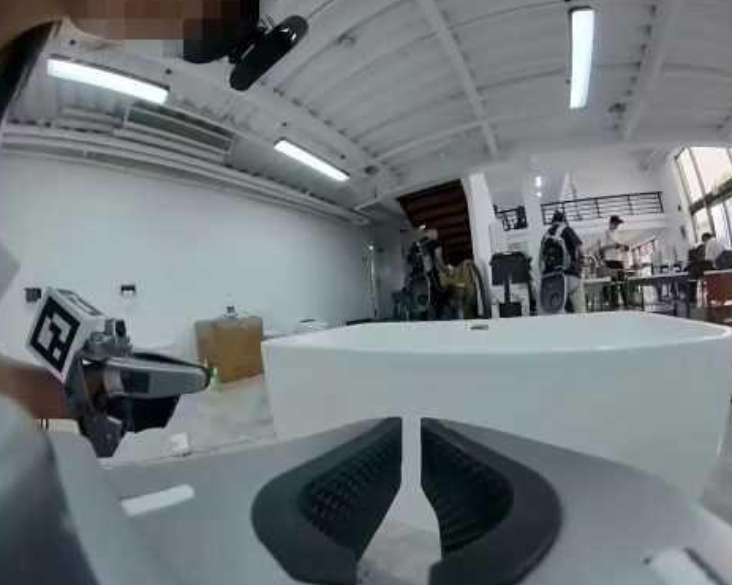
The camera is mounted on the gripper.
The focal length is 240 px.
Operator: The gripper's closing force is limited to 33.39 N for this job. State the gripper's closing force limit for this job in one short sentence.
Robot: The closing force limit is 33.39 N.
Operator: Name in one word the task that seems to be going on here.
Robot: Unclear
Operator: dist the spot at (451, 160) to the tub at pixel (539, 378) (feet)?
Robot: 12.0ft
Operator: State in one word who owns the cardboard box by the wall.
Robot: Unknown
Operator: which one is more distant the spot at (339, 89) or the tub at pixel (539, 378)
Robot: the spot at (339, 89)
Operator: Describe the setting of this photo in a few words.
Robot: A large white indoor workshop
